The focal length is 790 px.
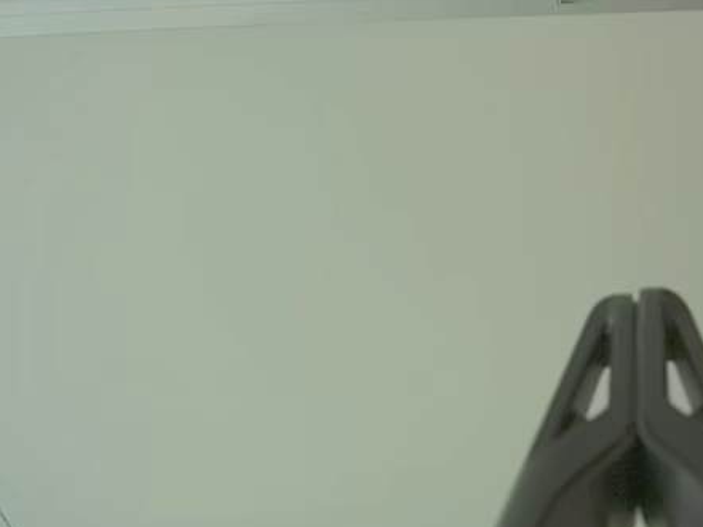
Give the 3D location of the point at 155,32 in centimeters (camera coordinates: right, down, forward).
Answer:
(-16.9, -20.8, 78.8)

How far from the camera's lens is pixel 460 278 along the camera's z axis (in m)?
0.855

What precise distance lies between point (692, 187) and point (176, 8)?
1.654 ft

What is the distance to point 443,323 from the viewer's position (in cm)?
89.4

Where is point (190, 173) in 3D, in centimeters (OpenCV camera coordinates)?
(-15.1, -8.9, 86.0)

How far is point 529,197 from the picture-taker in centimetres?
78.5

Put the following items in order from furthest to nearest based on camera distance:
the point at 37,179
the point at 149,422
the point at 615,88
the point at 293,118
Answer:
the point at 149,422 > the point at 37,179 > the point at 293,118 > the point at 615,88

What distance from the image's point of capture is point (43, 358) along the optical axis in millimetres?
1045

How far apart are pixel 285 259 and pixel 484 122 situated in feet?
0.883

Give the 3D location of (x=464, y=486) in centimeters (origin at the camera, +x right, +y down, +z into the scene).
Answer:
(14.2, 29.2, 102.9)

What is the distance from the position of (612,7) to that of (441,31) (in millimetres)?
157

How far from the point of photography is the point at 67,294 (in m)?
0.980

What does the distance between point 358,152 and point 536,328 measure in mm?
275

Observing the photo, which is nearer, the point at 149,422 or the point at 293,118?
the point at 293,118

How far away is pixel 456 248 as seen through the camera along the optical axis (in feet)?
2.744

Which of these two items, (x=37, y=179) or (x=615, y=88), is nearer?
(x=615, y=88)

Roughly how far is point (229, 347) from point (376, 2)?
0.443 meters

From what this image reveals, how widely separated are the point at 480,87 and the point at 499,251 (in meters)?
0.182

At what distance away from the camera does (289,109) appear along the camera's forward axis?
79.5cm

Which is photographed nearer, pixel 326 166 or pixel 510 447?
pixel 326 166

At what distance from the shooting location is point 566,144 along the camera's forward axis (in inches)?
29.35

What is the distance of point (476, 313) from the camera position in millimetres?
877

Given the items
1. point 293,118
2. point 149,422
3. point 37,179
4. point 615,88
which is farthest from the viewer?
point 149,422
